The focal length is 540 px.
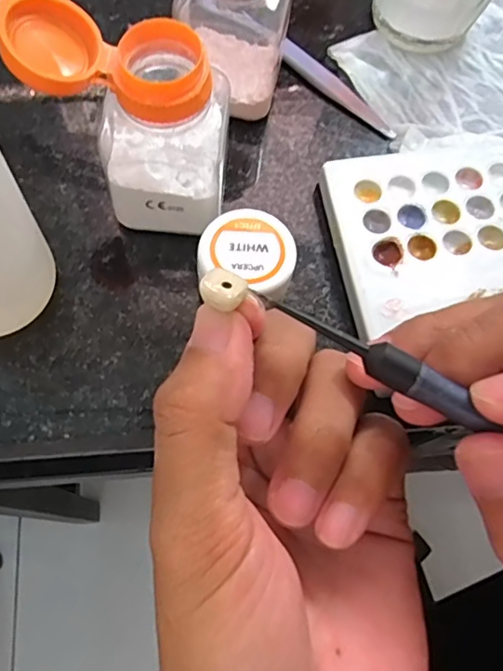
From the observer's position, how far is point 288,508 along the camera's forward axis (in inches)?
5.41

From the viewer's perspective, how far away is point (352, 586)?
5.88 inches

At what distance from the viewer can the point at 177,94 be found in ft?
0.507

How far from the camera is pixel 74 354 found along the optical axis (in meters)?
0.192

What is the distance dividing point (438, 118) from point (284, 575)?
0.663ft

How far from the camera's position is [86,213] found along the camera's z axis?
0.699 ft

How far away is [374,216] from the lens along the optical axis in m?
0.212

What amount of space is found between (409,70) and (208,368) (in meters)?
0.195

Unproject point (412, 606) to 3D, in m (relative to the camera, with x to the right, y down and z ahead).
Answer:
(0.043, 0.073, 0.151)

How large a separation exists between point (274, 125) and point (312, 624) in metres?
0.189

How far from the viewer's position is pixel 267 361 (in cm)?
14.1

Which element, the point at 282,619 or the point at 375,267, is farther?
the point at 375,267

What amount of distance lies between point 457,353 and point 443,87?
0.552ft

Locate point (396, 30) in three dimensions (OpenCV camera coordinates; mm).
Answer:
(65, -138, 250)

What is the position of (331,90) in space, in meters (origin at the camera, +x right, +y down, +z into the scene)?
(0.035, -0.108, 0.241)

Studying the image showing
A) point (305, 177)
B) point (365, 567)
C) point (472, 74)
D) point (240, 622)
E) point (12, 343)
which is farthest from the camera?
point (472, 74)

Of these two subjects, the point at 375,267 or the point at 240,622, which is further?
the point at 375,267

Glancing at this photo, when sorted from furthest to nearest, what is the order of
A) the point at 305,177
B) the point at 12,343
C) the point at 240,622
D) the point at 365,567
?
the point at 305,177, the point at 12,343, the point at 365,567, the point at 240,622

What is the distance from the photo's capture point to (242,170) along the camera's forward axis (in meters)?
0.225

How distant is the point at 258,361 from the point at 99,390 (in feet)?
0.244

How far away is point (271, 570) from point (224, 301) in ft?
0.200

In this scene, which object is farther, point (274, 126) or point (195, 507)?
point (274, 126)

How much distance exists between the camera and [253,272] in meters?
0.178
